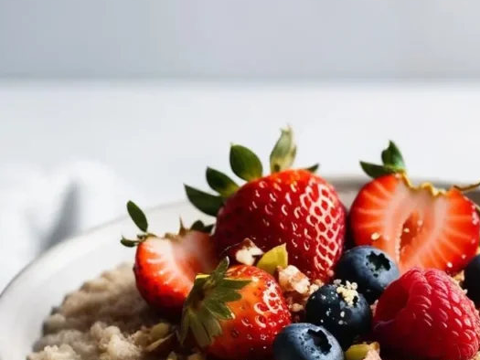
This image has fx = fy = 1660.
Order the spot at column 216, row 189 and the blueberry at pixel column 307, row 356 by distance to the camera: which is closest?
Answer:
The blueberry at pixel column 307, row 356
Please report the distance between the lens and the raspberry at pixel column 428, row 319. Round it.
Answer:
37 cm
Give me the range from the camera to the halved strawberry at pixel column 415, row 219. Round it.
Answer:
41 cm
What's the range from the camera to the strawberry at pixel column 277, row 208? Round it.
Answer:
40 cm
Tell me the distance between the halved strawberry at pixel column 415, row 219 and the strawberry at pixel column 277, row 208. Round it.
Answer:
4 cm
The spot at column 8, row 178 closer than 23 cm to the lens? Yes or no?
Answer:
No
